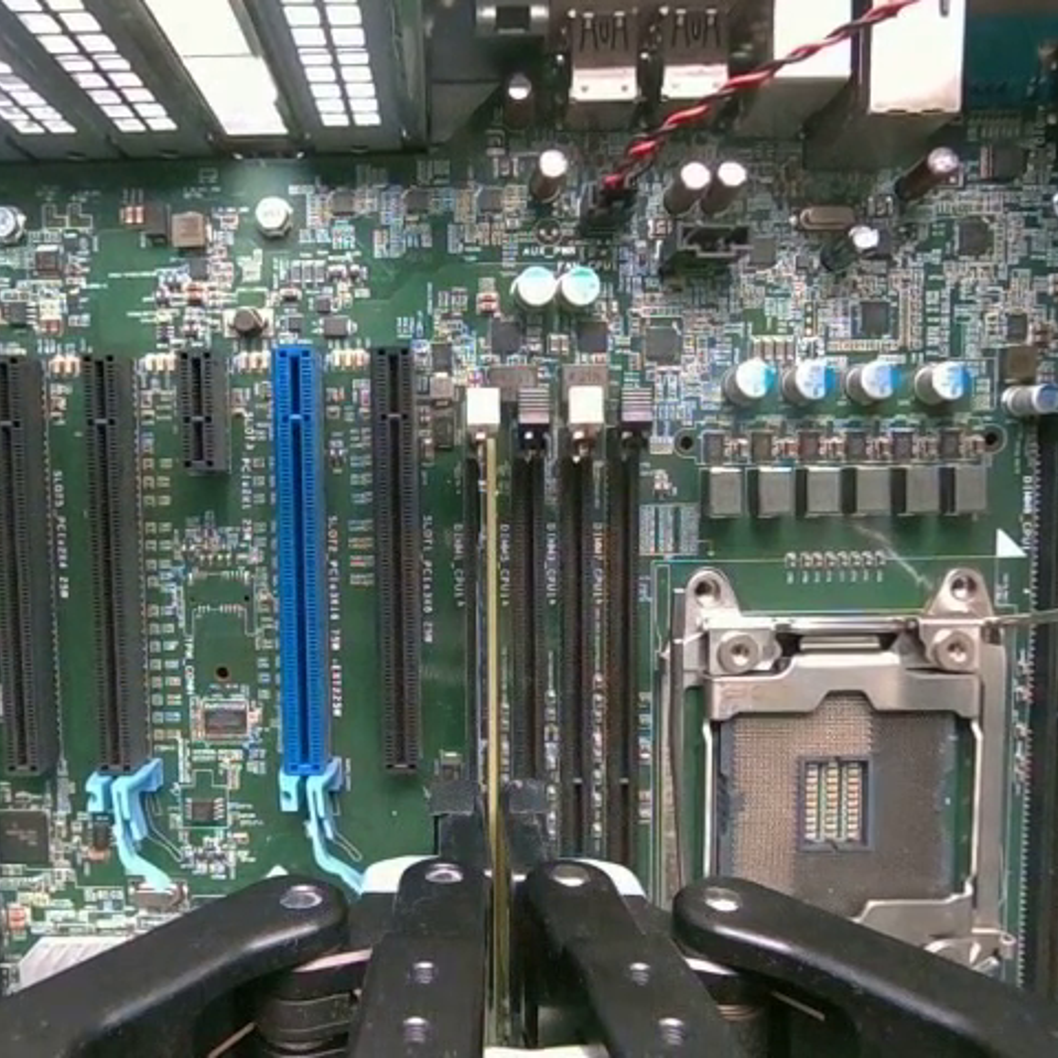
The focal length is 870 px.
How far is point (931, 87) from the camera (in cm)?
15.6
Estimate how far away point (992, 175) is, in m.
0.185
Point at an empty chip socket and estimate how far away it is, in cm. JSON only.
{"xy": [834, 761], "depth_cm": 19.0}
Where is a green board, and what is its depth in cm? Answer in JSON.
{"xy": [221, 730], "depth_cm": 19.5}
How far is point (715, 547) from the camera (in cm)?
19.0
